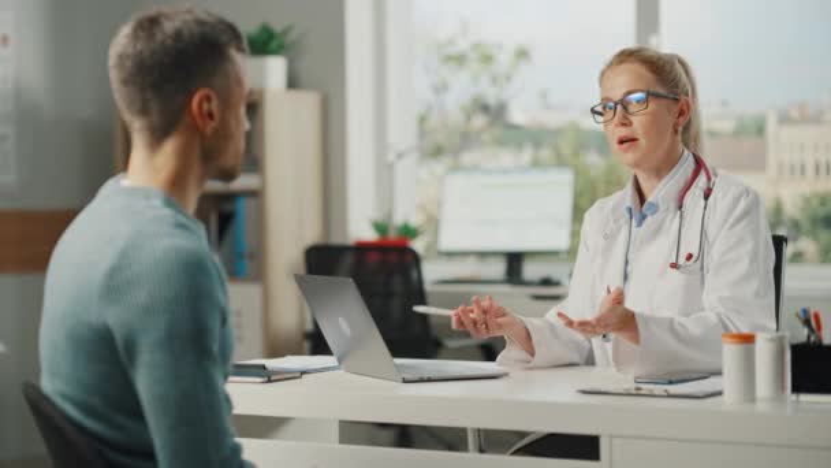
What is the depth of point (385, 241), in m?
4.609
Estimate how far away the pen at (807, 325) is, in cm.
299.0
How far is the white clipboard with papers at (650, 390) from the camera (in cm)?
213.9
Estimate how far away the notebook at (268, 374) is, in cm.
239.8
